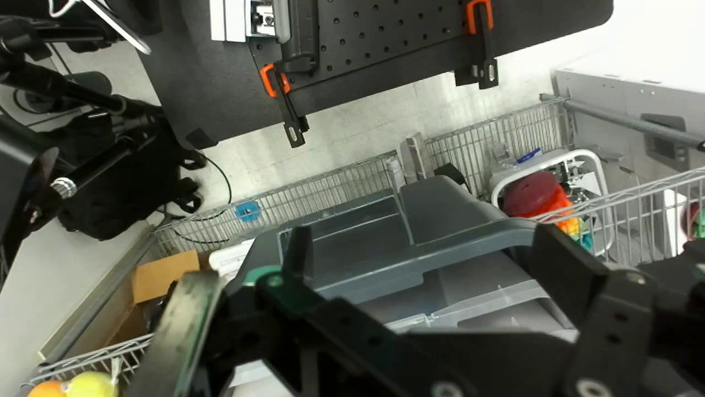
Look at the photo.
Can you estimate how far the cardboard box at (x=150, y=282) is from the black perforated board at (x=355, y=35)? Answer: Roughly 95.1 centimeters
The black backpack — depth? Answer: Roughly 113.7 centimeters
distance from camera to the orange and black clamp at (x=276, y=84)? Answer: Roughly 51.2 centimeters
